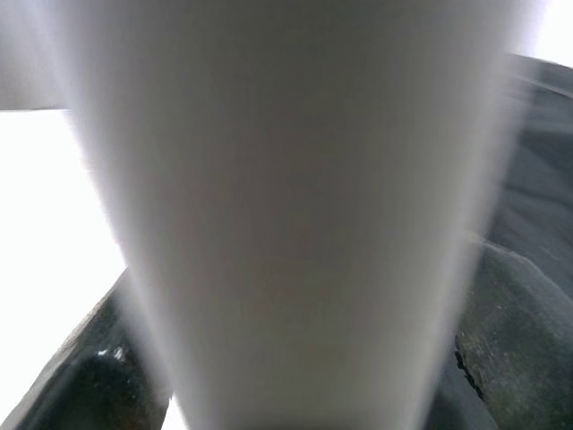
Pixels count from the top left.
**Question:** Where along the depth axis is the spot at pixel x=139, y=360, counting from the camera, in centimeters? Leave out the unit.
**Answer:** 6.3

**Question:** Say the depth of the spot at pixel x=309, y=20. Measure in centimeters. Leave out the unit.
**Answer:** 3.3

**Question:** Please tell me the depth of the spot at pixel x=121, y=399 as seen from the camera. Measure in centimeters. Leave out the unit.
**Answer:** 6.1

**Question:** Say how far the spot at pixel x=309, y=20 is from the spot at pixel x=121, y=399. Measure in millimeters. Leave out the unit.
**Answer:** 64

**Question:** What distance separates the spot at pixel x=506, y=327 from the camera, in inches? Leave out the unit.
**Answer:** 2.4

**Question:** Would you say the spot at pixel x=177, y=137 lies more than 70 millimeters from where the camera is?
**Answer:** no

